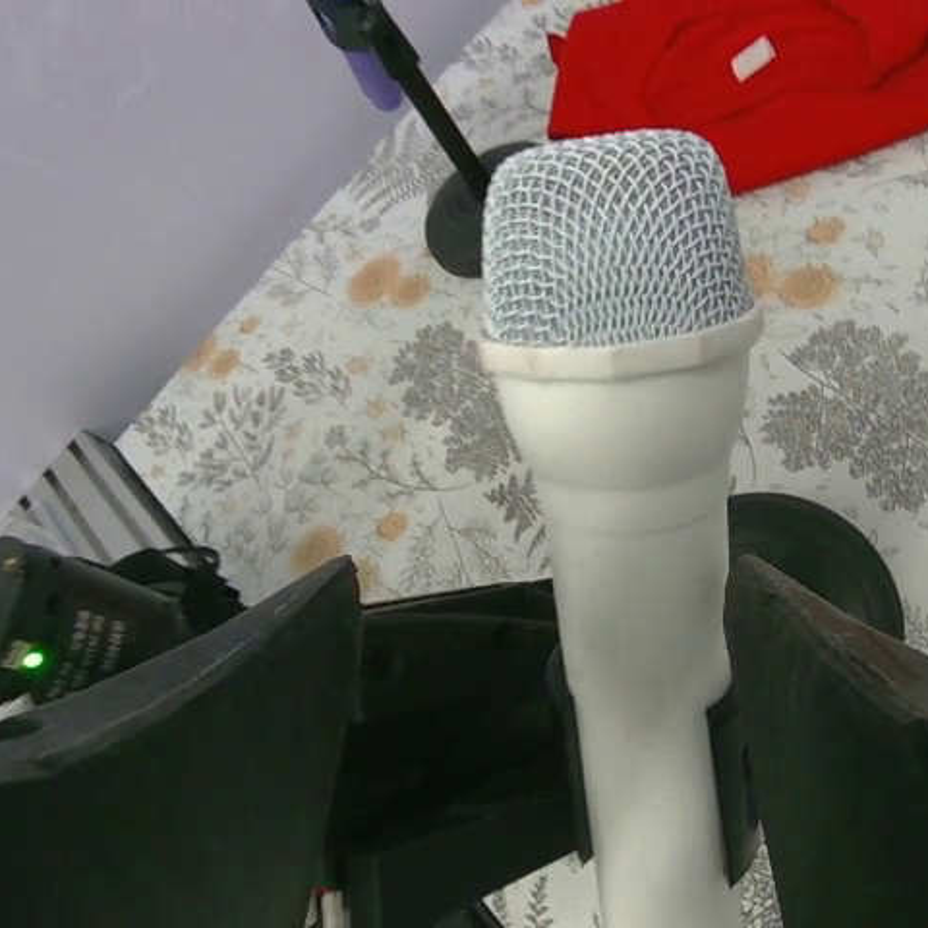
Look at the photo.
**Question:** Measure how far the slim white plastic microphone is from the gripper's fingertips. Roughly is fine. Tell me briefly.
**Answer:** Looks like 0.05 m.

